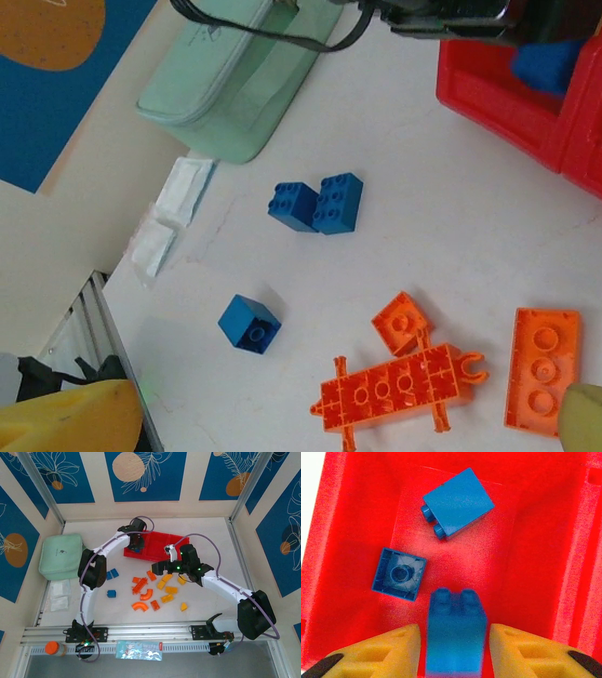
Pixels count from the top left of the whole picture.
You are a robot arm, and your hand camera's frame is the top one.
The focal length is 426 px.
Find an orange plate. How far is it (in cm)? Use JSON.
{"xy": [543, 354], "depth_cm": 22.5}
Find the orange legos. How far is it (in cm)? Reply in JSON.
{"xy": [400, 391], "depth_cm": 25.1}
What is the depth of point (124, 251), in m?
0.636
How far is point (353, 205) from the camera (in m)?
0.361
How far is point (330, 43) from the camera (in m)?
0.503
